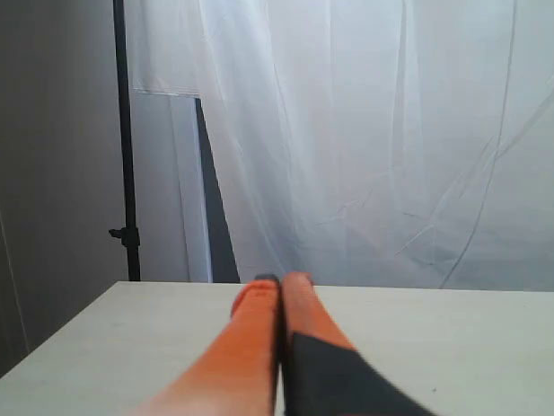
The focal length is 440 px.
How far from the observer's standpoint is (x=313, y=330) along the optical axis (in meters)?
0.087

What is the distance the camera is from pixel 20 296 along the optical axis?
1223 millimetres

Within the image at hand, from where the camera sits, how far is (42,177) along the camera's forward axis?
109.8 centimetres

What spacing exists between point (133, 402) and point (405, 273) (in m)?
0.555

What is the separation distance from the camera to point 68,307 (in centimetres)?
119.9

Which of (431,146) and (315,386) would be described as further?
(431,146)

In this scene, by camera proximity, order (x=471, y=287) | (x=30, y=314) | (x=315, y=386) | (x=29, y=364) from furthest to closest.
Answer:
(x=30, y=314) → (x=471, y=287) → (x=29, y=364) → (x=315, y=386)

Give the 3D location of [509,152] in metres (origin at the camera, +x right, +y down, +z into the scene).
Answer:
(0.397, -0.095, 0.757)

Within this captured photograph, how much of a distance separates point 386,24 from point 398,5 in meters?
0.033

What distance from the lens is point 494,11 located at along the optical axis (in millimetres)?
697

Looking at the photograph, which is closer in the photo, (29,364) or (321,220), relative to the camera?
(29,364)

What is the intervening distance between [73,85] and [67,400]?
747 mm

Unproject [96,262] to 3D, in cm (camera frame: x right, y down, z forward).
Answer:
(-45.6, 13.8, 113.2)

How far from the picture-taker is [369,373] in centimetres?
7.4

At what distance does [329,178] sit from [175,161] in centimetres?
42.8

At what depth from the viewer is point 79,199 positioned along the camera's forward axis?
109.0 centimetres

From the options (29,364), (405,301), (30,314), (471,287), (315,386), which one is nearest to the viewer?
(315,386)

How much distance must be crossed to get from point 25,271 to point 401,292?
1.000 meters

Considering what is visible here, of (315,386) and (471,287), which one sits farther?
(471,287)

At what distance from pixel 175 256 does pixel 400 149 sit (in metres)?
0.653

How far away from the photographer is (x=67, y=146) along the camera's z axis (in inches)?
41.45

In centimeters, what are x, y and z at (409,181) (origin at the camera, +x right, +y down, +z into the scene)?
(24.2, -4.9, 80.4)

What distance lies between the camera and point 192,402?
6.4 centimetres
